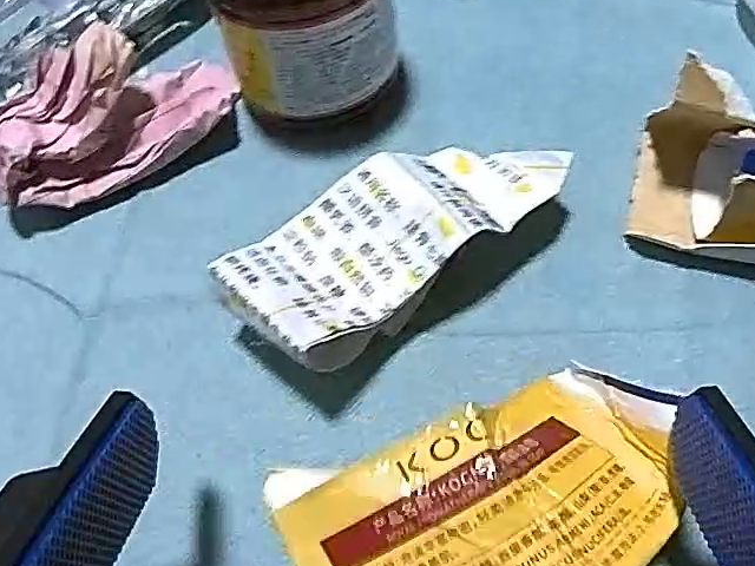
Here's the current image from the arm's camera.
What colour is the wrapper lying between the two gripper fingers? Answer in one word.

Yellow

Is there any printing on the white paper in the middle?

Yes, the white paper has printed characters on it.

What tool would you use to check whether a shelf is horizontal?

A spirit level

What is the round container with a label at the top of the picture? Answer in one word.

Jar

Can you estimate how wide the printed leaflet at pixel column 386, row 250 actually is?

1.2 inches

